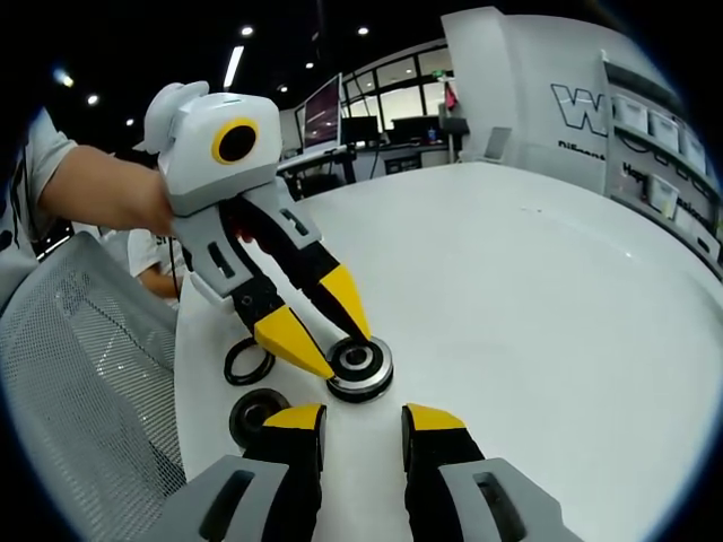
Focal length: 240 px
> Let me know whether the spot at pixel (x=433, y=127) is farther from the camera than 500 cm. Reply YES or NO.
NO
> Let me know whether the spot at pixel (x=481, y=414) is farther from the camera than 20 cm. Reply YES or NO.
NO
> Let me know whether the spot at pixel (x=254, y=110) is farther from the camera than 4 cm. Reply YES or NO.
YES
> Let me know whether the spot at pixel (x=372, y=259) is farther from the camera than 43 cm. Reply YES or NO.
NO
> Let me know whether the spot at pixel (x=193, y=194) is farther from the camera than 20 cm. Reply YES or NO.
NO
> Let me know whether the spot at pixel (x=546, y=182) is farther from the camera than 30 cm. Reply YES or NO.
YES
